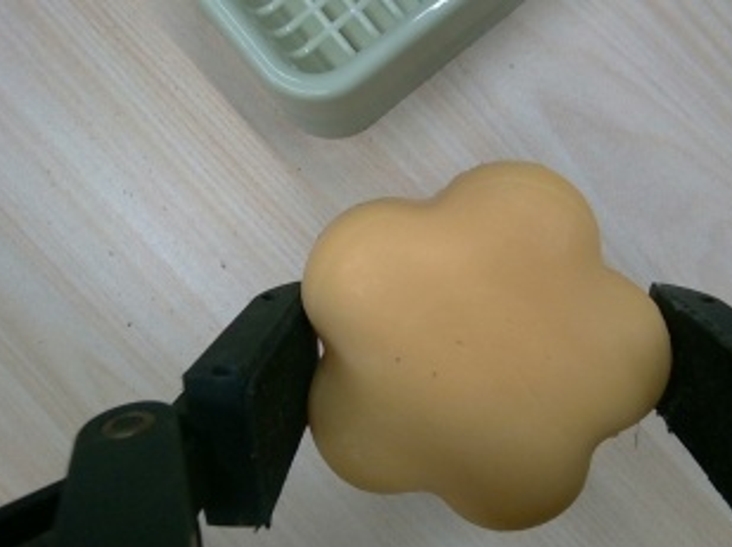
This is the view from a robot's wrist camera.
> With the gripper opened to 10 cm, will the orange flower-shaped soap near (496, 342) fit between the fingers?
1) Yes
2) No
1
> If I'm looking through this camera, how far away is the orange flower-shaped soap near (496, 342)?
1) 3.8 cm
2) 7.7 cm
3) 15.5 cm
2
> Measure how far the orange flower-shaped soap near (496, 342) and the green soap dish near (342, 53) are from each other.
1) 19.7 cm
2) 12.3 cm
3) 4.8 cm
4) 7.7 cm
2
